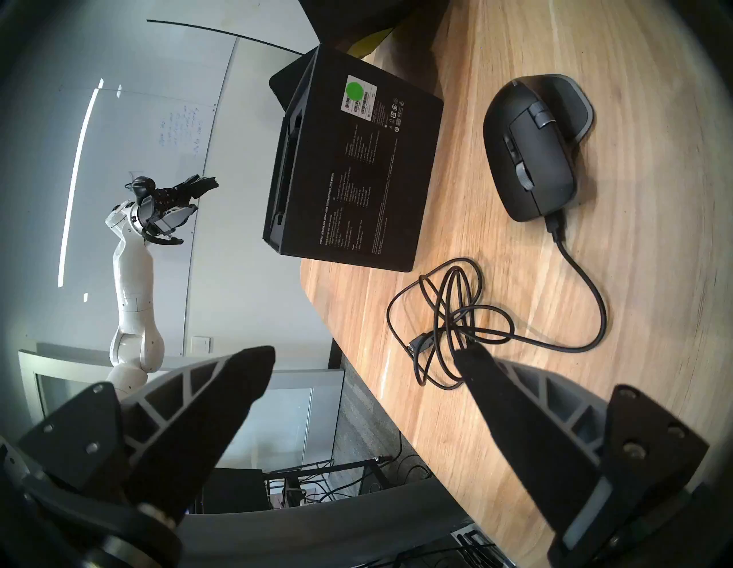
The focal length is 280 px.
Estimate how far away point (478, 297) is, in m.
0.233
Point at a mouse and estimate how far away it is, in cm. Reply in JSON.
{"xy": [528, 152], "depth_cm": 16.6}
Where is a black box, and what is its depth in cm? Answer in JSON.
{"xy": [355, 156], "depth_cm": 27.6}
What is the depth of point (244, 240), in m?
1.955
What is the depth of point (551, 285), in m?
0.181
